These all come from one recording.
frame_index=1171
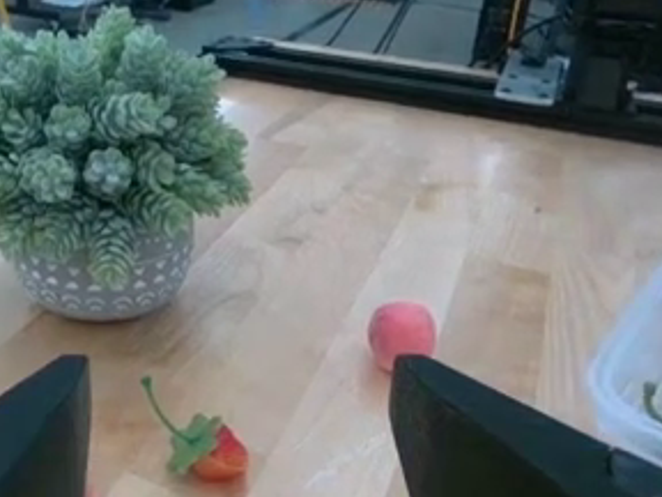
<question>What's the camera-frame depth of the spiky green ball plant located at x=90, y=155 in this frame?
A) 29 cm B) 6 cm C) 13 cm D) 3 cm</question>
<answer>A</answer>
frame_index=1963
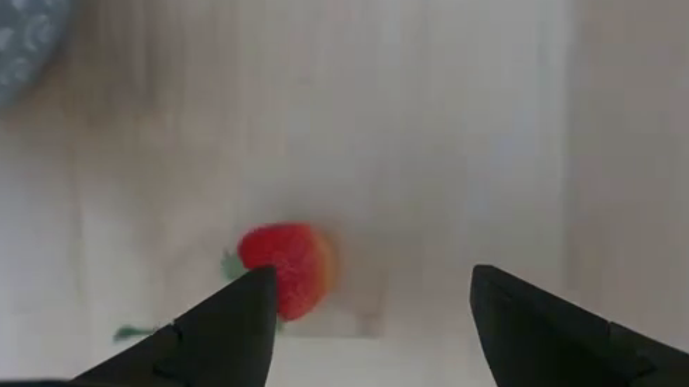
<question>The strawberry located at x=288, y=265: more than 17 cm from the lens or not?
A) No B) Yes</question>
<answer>A</answer>
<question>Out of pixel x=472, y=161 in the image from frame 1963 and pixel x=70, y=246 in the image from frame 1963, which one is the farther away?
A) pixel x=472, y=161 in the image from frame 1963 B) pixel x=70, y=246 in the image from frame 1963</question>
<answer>B</answer>
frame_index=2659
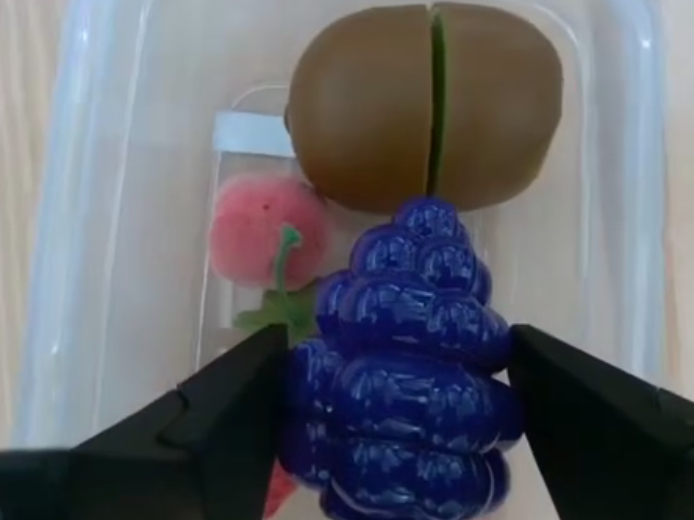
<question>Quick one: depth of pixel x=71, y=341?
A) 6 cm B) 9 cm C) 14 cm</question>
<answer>C</answer>
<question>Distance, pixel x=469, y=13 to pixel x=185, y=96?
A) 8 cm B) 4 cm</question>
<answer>A</answer>
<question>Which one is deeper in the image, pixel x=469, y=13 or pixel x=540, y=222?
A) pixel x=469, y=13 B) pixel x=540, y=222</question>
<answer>B</answer>
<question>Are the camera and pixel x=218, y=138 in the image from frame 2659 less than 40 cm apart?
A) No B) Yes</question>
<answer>B</answer>
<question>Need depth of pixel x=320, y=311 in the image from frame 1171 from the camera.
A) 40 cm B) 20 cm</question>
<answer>A</answer>
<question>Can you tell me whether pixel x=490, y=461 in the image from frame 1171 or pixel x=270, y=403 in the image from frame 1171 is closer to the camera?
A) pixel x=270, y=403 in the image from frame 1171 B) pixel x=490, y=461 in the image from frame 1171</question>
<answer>B</answer>
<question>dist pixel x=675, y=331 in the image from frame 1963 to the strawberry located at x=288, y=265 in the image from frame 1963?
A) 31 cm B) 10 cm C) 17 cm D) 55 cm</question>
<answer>B</answer>
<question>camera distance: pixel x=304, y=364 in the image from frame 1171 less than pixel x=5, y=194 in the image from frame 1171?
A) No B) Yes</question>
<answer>A</answer>
